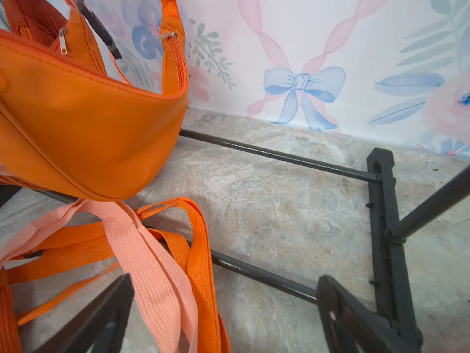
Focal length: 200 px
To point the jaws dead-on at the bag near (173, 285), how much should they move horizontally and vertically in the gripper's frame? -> 6.0 cm left / 11.2 cm down
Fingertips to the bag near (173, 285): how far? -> 15.1 cm
